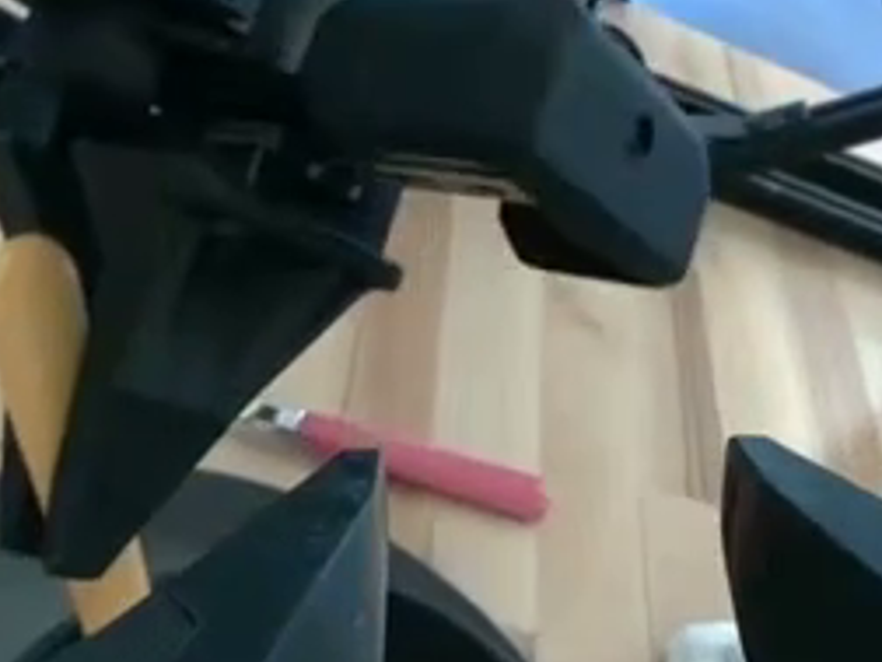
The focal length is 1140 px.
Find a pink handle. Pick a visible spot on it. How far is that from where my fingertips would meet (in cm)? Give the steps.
Where the fingertips would meet: at (550, 494), depth ≈ 11.0 cm
Pink handle: at (491, 488), depth ≈ 41.2 cm
Ahead = object depth - fingertip depth = 41.2 - 11.0 = 30.2 cm
Right of the fingertips ≈ 0.7 cm
Down from the fingertips ≈ 5.1 cm
Straight-line distance = sqrt(ahead^2 + right^2 + down^2) = sqrt(30.2^2 + 0.7^2 + 5.1^2) = 30.6 cm
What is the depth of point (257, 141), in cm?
17.9
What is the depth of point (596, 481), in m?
0.442
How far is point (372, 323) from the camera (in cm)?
45.4
